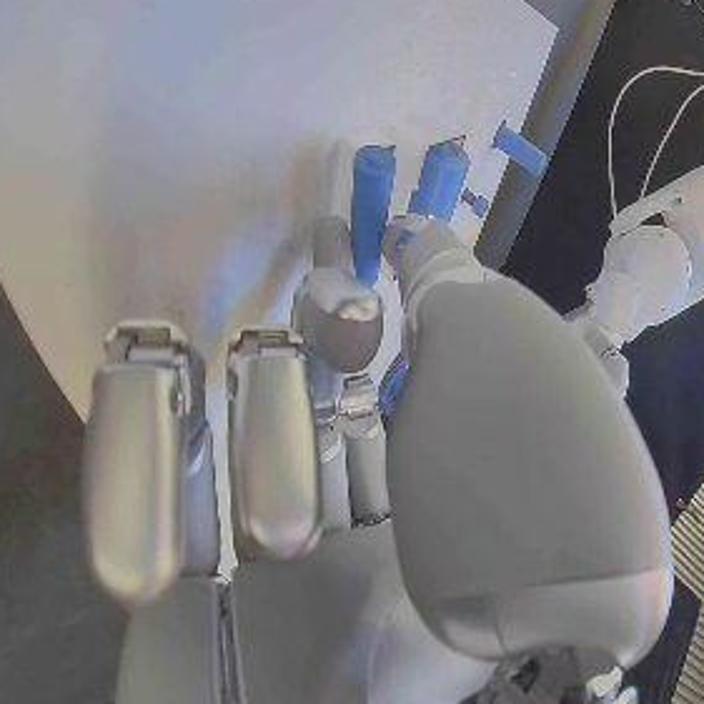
Of the surface at (186, 166) and the surface at (529, 16), nearest the camera position is the surface at (186, 166).
The distance between the lens and the surface at (326, 108) is 104mm.
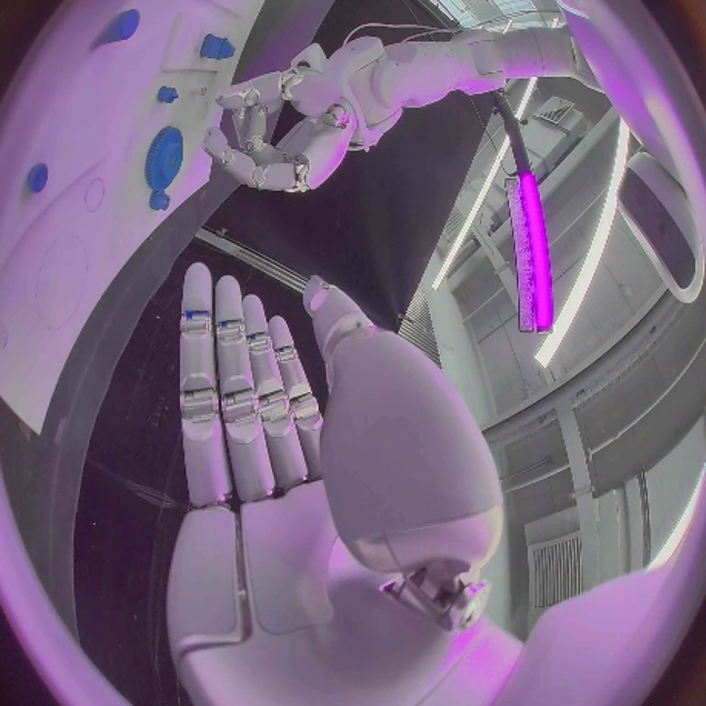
Of the surface at (369, 271) and the surface at (425, 311), nearest the camera position is the surface at (369, 271).
The distance between the lens and the surface at (460, 216) is 2457mm.
